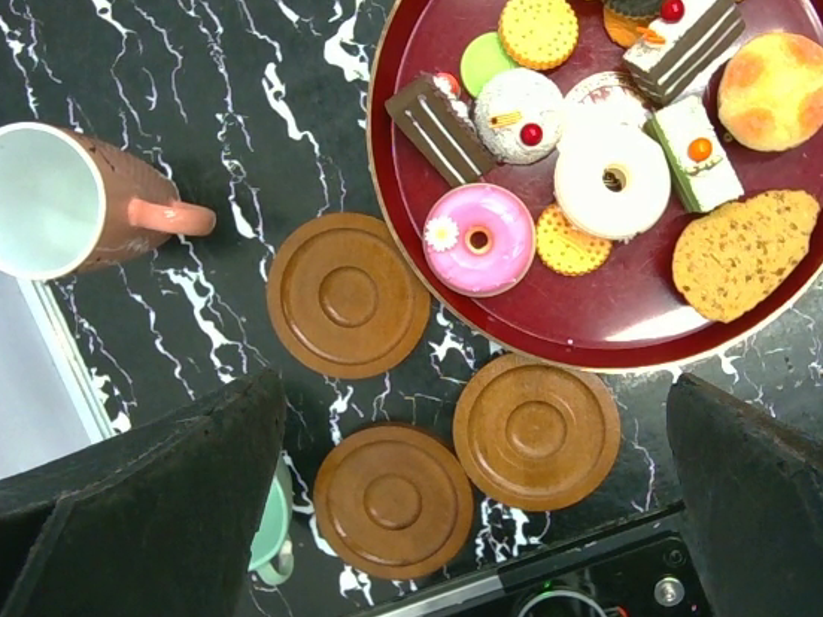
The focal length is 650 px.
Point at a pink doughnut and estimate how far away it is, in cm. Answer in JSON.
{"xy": [479, 224], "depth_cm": 38.7}
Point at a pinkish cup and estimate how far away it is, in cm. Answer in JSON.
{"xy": [70, 206], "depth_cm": 37.3}
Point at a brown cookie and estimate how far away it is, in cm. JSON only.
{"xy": [743, 246], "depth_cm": 38.4}
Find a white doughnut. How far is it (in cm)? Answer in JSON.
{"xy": [615, 213], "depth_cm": 37.4}
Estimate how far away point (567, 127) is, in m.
0.39
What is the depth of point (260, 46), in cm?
41.8
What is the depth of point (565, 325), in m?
0.42
